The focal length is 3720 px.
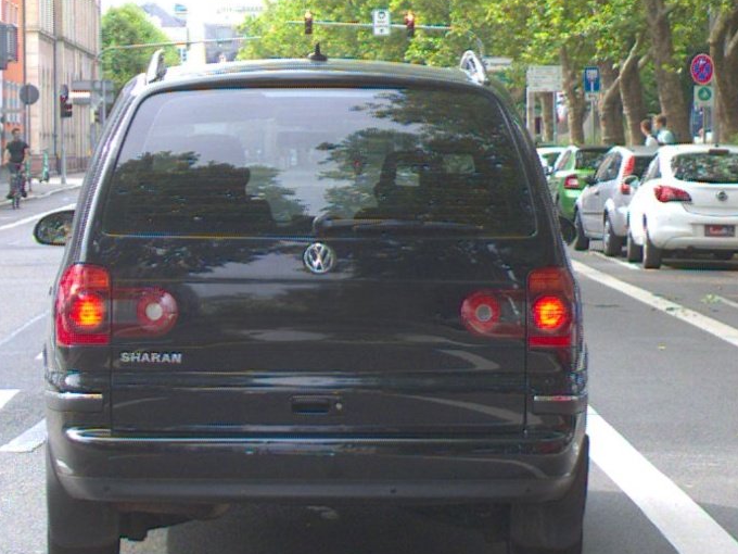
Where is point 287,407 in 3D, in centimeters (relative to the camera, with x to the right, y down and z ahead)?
(-24, 38, 1104)

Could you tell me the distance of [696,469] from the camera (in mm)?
16729

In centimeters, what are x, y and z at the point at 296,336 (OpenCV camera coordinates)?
(-22, 17, 1101)

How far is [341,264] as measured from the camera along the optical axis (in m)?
11.0

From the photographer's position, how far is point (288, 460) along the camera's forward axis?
1104cm

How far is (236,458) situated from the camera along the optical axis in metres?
11.1

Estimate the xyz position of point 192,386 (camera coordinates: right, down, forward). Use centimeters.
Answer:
(-52, 32, 1101)

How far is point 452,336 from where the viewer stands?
11.0 meters

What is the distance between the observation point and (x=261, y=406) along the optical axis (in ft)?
36.2

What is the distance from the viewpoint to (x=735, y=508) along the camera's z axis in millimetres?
14898

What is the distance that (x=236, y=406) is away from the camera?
1106cm

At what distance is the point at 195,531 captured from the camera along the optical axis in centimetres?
1131
